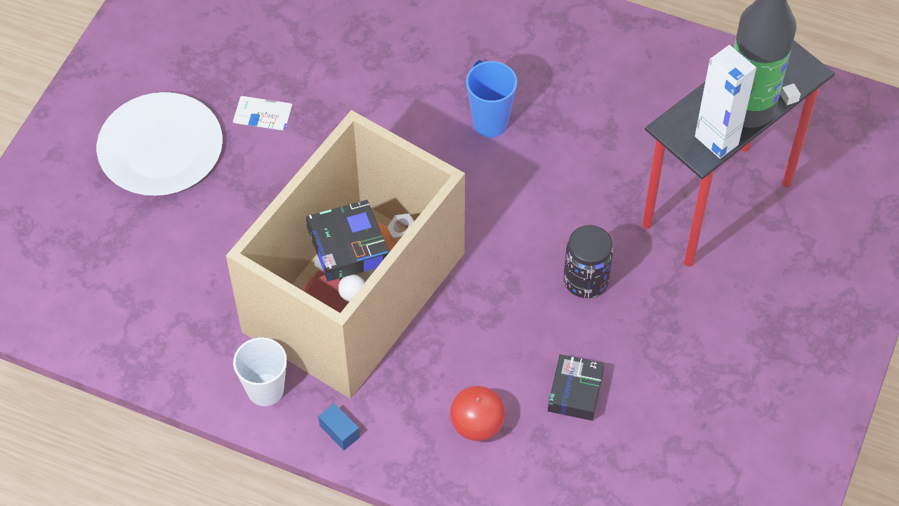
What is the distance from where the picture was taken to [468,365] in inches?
106.05

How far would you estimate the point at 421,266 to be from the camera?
264.5 centimetres

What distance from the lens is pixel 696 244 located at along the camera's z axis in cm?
272.9

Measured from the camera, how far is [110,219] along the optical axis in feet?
9.279

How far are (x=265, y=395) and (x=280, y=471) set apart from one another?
67.9 cm

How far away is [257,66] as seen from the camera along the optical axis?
2.982m

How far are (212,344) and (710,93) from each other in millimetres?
826

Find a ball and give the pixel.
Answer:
[350,286]

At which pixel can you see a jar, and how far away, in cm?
(588,261), 266.1 cm

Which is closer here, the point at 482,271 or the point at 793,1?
the point at 482,271

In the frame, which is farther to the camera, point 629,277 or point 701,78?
point 701,78

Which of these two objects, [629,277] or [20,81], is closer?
[629,277]

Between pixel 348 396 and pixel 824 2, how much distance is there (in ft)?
5.459

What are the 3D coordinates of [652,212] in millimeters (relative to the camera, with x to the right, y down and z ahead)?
(309, -62, 2778)

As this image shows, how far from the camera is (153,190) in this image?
283.7 centimetres

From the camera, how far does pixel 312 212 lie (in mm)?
2692

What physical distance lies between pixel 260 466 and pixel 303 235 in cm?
71.1

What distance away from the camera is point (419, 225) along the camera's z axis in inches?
100.83

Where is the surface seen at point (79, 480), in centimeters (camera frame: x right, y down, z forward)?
(-66.3, 40.7, 326.2)
